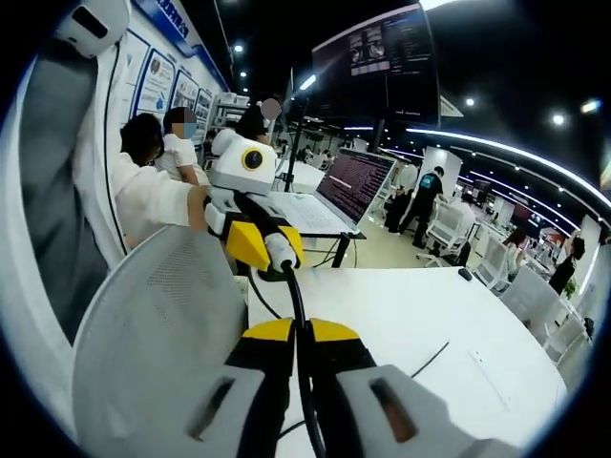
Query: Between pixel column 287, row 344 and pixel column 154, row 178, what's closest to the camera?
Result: Pixel column 287, row 344.
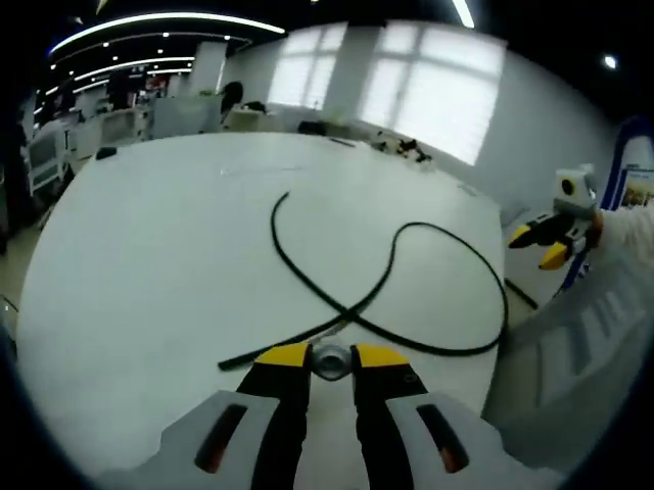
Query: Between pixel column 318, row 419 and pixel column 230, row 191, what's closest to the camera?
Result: Pixel column 318, row 419.
